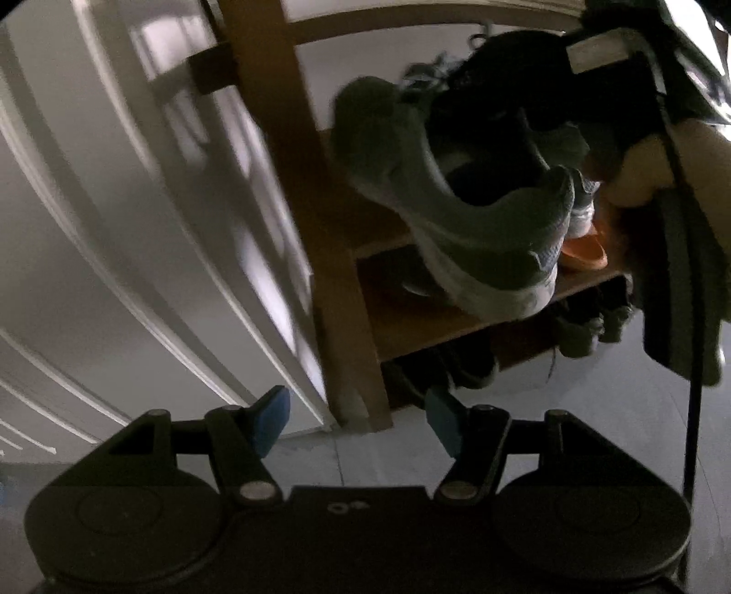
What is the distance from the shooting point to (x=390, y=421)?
61.9 cm

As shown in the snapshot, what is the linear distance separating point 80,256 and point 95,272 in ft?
0.072

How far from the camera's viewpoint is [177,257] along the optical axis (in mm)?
243

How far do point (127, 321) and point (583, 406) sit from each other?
0.794 metres

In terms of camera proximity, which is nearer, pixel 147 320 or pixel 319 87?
pixel 147 320

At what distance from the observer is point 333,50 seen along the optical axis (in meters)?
0.422

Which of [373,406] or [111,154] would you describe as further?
[373,406]

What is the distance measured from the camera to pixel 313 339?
2.040 ft

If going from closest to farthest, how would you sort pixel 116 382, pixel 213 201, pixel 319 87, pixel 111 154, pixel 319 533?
pixel 319 533 < pixel 111 154 < pixel 213 201 < pixel 116 382 < pixel 319 87

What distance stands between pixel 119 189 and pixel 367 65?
459mm

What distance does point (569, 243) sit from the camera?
1.478 feet

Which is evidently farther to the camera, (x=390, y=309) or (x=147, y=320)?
(x=390, y=309)

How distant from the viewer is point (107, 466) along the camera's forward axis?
54 mm

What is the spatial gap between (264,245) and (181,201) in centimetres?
18.8

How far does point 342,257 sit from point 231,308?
12.1 centimetres

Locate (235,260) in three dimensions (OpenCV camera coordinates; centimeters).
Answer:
(-12.0, -4.5, 29.3)

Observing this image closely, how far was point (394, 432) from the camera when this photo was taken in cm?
64.0

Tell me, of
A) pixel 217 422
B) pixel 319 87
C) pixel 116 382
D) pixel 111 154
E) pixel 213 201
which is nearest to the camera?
pixel 217 422

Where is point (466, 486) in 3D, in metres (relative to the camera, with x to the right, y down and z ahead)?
(0.020, 0.036, 0.059)

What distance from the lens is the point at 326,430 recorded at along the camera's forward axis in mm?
654

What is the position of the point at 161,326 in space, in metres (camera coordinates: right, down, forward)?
(-0.205, 0.018, 0.293)

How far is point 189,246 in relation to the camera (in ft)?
0.787

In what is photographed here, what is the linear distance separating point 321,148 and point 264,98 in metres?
0.051
